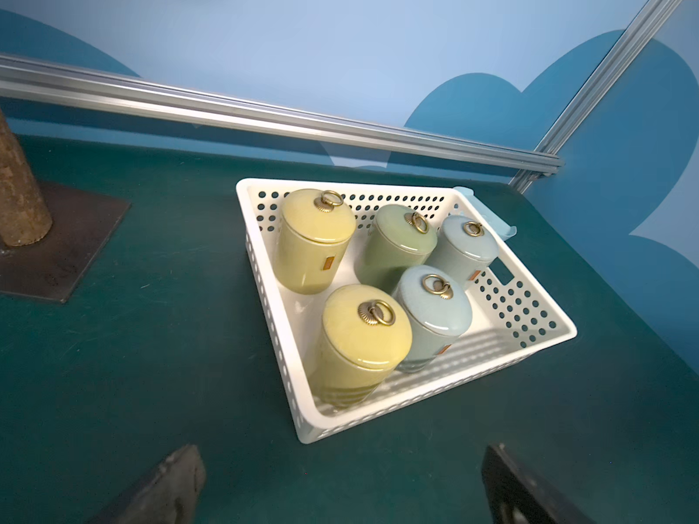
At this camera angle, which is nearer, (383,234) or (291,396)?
(291,396)

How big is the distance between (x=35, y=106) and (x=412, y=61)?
1.709ft

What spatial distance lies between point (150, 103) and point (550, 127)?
818mm

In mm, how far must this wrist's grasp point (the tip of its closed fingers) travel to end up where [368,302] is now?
149

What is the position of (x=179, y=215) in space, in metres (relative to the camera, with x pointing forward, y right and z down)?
(0.355, -0.207, -0.052)

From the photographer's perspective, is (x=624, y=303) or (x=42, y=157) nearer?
(x=42, y=157)

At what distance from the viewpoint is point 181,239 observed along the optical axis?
1.094 ft

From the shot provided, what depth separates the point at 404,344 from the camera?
0.752 feet

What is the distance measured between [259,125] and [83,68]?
19.8cm

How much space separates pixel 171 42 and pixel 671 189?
864mm

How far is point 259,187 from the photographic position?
321mm

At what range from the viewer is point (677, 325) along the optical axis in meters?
0.559

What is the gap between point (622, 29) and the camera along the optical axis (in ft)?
2.016

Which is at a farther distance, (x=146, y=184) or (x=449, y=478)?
(x=146, y=184)

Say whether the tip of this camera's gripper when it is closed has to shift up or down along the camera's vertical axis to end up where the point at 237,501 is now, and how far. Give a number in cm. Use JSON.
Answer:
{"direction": "down", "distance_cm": 10.7}

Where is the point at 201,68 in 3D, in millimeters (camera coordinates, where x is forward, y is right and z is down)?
(412, -202, -243)

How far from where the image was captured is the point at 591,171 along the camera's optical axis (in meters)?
0.691

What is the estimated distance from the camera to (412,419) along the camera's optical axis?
0.933ft

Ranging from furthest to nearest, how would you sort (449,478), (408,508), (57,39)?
(57,39), (449,478), (408,508)

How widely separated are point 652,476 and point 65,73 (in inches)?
31.52

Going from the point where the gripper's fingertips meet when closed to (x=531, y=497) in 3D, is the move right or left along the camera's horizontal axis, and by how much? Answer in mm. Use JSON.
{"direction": "right", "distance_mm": 44}

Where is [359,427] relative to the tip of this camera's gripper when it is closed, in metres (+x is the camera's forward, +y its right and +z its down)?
(0.172, 0.011, 0.087)

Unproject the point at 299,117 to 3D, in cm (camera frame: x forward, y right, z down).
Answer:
(45.3, -7.6, -20.0)

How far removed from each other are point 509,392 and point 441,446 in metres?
0.123

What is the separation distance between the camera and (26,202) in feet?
0.823

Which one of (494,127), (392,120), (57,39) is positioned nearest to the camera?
(57,39)

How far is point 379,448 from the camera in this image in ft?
0.845
